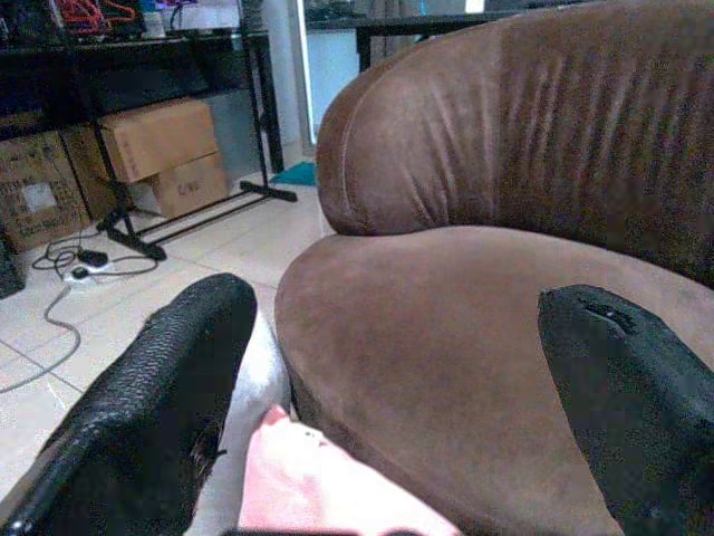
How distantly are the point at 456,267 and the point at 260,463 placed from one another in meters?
0.353

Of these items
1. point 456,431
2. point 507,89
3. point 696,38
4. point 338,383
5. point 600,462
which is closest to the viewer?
point 600,462

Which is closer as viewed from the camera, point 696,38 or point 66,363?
point 696,38

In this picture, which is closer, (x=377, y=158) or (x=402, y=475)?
(x=402, y=475)

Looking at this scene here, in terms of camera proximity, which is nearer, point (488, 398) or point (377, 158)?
point (488, 398)

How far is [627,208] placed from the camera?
691mm

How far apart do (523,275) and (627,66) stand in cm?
36.8

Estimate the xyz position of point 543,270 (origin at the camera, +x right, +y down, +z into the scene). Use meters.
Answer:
(0.251, 0.005, 0.630)

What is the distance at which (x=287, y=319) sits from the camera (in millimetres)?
624

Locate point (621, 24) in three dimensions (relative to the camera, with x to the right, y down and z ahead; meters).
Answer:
(0.401, -0.377, 0.700)

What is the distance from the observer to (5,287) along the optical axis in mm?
1441

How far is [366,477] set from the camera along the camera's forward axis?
0.442 meters

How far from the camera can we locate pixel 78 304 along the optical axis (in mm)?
1377

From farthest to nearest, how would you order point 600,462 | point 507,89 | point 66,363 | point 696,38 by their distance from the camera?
point 66,363
point 507,89
point 696,38
point 600,462

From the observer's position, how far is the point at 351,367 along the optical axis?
1.675 feet

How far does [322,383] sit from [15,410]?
2.905ft

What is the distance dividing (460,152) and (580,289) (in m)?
0.750

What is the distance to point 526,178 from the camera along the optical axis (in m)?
0.777

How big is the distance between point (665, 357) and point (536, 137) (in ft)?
2.513

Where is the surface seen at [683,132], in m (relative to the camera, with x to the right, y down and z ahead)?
(0.445, -0.188, 0.629)

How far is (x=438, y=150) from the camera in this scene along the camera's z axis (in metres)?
0.792

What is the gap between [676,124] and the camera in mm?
634

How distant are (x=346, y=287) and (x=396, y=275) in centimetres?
7.0
